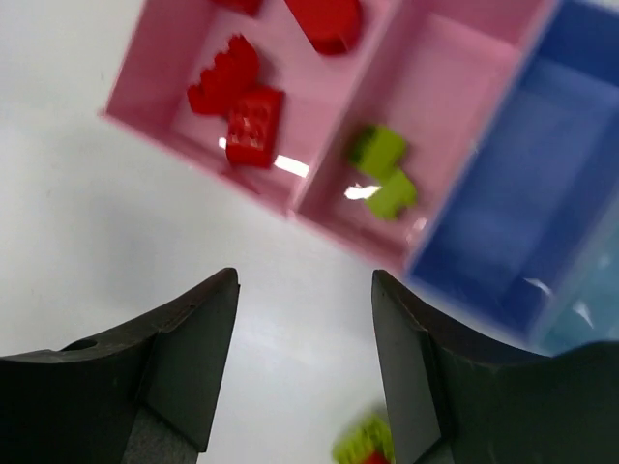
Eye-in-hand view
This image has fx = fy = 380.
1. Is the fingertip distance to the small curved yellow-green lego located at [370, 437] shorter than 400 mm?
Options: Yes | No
Yes
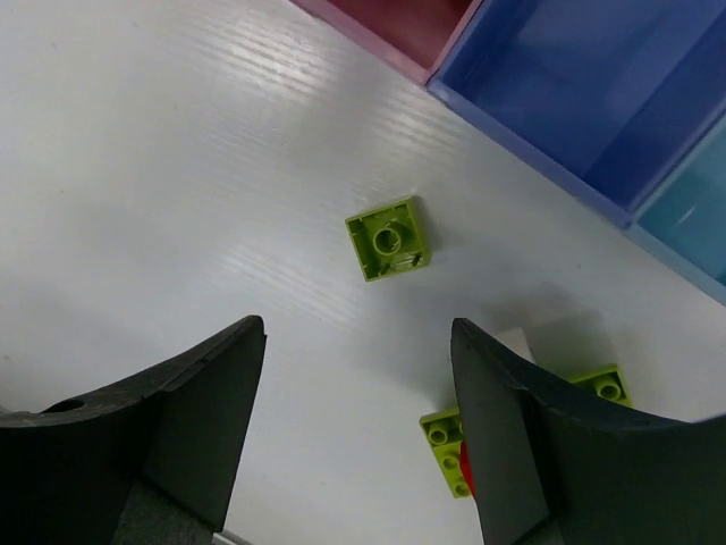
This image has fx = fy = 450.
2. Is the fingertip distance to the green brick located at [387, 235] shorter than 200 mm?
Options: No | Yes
Yes
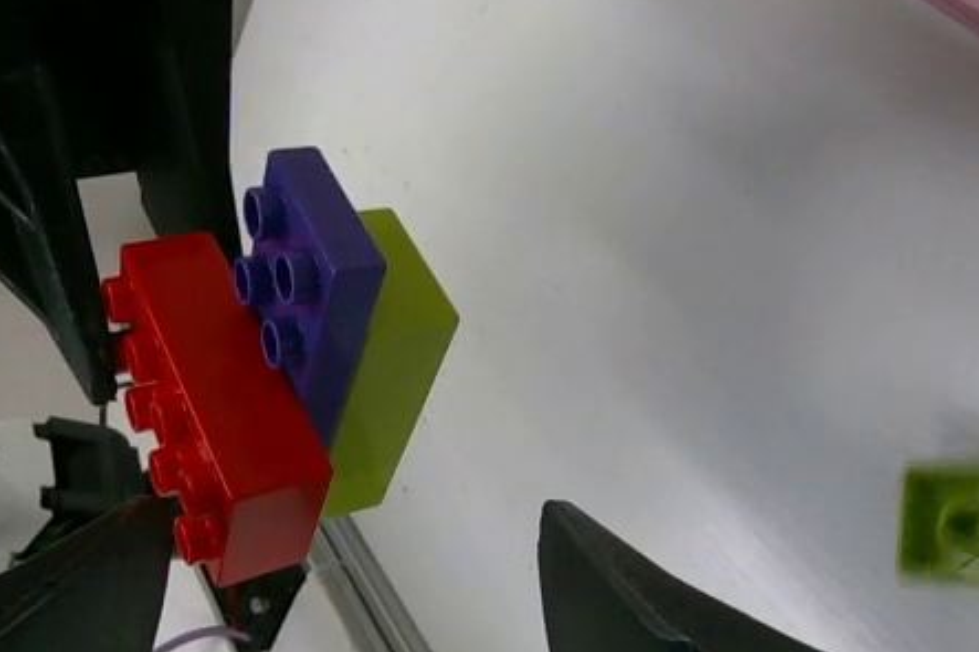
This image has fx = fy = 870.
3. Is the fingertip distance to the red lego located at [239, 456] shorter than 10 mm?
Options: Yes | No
No
